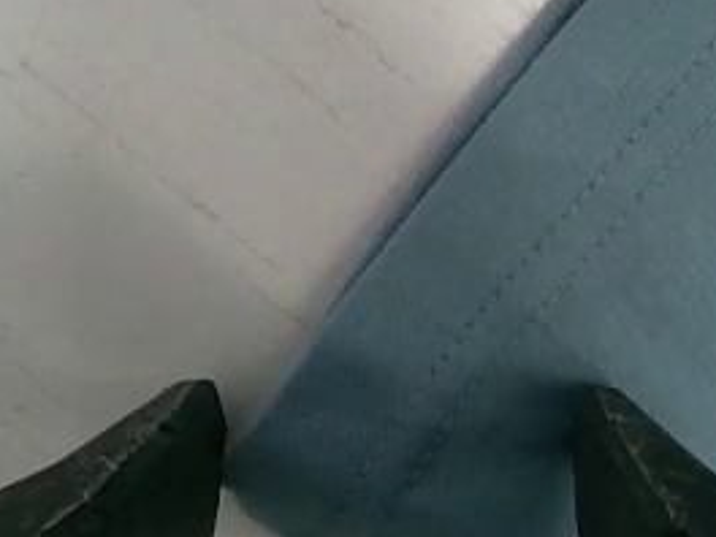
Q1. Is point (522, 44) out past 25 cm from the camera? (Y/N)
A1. N

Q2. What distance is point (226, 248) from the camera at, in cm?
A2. roughly 14.7 cm

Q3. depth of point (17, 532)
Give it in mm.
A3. roughly 93 mm

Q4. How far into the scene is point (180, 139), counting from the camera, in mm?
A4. roughly 144 mm

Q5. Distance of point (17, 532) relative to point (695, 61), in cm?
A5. roughly 9.8 cm

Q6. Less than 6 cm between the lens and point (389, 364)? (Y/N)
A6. N

